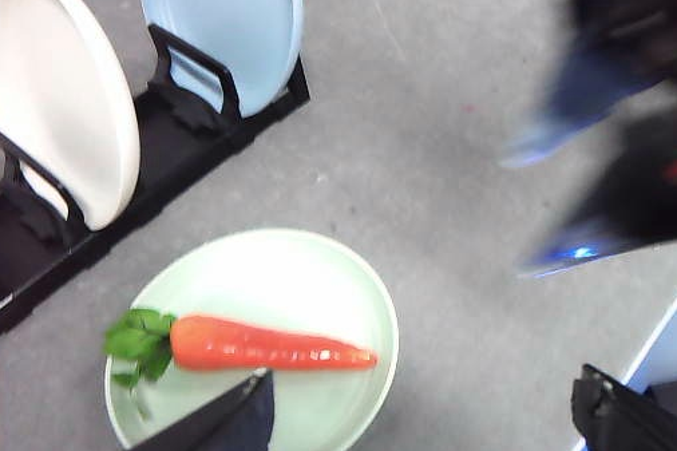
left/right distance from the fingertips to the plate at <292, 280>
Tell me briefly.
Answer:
10.7 cm left.
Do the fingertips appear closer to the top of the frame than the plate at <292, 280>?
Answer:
No.
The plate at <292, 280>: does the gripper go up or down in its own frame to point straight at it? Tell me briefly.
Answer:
Move down.
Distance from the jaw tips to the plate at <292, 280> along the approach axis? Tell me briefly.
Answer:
Close to 33.4 cm.
